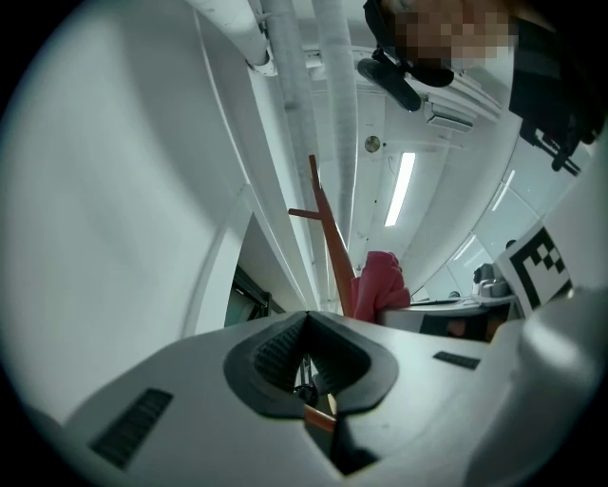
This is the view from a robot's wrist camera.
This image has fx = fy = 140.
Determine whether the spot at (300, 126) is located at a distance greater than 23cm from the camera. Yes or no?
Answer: Yes
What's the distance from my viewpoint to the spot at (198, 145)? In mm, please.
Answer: The depth is 308mm.
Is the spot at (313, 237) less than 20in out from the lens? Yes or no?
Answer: No
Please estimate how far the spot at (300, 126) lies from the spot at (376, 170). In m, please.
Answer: They're about 1.907m apart.
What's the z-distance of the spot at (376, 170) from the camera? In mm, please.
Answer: Roughly 1907mm.
